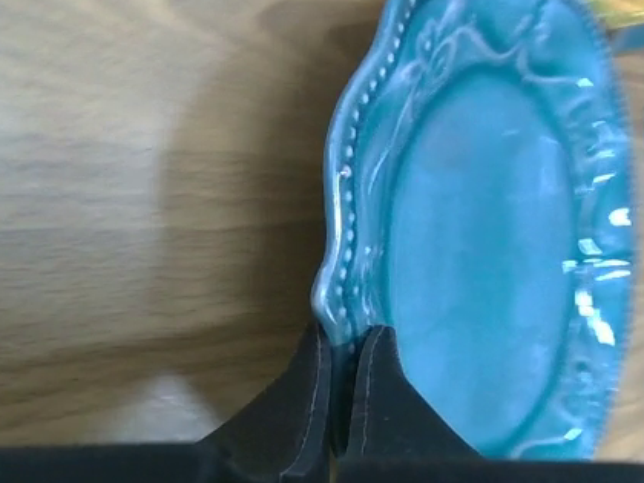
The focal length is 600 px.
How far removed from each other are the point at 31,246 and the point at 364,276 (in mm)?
75

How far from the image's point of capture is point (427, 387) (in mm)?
179

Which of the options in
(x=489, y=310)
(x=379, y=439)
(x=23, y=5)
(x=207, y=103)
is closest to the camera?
(x=379, y=439)

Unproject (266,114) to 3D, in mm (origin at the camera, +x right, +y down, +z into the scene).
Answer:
(-15, -36, 174)

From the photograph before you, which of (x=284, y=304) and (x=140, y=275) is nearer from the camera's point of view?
(x=140, y=275)

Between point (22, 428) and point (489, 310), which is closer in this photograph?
point (22, 428)

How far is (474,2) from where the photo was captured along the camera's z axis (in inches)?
6.63

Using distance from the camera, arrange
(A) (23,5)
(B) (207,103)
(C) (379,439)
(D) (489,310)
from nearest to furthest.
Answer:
1. (C) (379,439)
2. (A) (23,5)
3. (B) (207,103)
4. (D) (489,310)

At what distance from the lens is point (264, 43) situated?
173 millimetres

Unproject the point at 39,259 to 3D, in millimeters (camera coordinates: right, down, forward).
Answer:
(-64, 4, 141)

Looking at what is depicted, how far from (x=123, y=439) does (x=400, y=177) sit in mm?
102

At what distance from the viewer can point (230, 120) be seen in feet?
0.551

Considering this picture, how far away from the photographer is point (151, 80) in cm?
15.5

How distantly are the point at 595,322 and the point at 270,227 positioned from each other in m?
0.124

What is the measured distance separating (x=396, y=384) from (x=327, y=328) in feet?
0.097

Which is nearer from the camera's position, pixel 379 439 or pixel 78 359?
pixel 379 439

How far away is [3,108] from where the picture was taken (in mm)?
136

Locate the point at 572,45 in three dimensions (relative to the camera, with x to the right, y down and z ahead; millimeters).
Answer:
(82, -64, 190)

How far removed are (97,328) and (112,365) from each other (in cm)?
1.0

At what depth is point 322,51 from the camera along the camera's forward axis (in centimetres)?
18.5

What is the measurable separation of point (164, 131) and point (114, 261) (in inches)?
1.38

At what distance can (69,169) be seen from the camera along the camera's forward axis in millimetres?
144

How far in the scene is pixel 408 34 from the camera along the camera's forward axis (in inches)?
5.96
